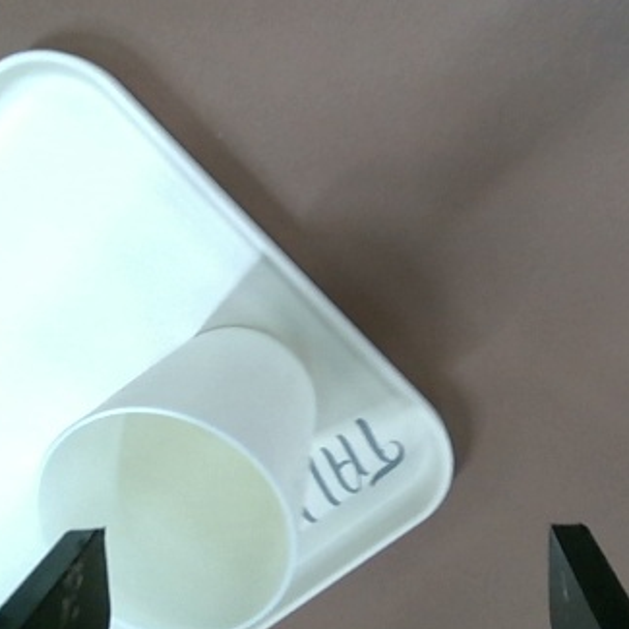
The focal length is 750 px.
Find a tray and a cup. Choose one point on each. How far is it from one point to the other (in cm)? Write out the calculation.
Tray: at (53, 244), depth ≈ 27.5 cm
Cup: at (194, 417), depth ≈ 20.3 cm
Difference in the image plane ≈ 8.5 cm
Depth difference = 27.5 − 20.3 = 7.2 cm
Straight-line distance = √(difference in the image plane² + depth difference²) = √(8.5² + 7.2²) = 11.1 cm
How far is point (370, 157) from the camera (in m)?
0.255
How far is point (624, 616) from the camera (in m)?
0.115
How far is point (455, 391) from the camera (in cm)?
27.8
